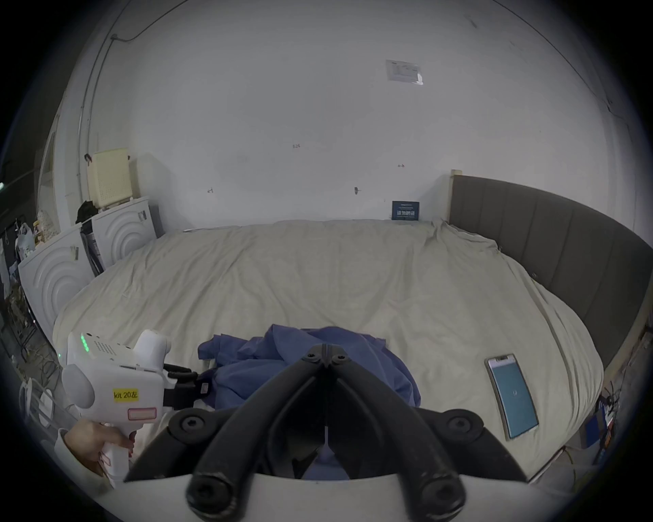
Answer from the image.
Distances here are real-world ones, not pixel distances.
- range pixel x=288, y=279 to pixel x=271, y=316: 146 mm.
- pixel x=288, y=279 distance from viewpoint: 522 mm.
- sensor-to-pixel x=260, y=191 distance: 1120 mm.
